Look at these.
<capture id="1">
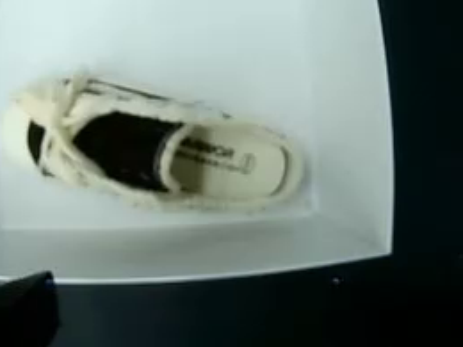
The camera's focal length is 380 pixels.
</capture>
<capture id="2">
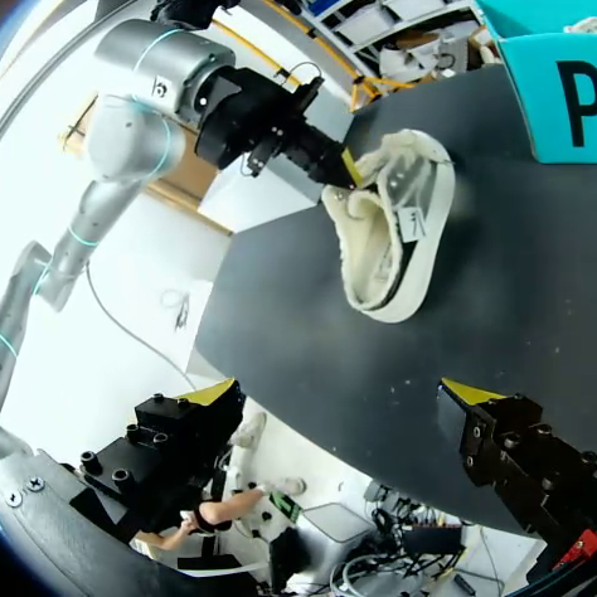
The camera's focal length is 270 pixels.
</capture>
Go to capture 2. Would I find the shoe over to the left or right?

Right.

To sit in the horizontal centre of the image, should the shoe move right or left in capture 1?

Right.

